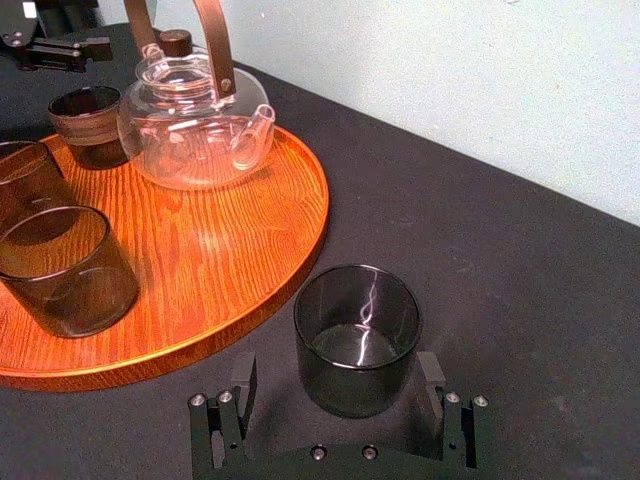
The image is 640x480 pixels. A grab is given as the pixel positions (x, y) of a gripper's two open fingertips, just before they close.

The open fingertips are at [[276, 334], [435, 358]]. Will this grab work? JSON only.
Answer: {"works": true}

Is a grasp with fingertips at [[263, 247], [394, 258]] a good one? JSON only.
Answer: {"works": false, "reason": "misses"}

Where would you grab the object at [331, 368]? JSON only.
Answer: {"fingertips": [[279, 328], [435, 347]]}

